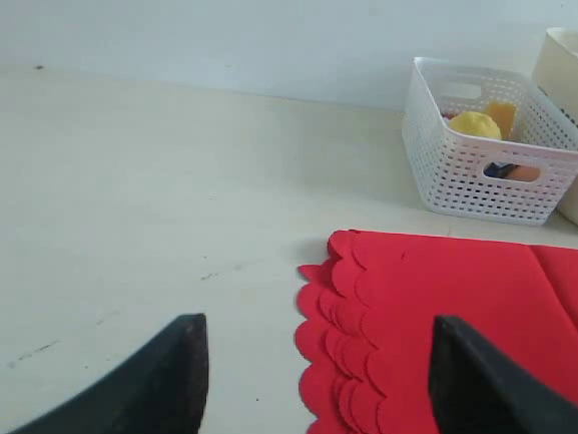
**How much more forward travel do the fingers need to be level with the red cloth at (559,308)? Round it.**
0.24 m.

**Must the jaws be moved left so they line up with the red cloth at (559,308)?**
No.

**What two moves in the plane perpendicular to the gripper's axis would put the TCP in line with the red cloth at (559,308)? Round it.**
0.19 m right and 0.13 m down.

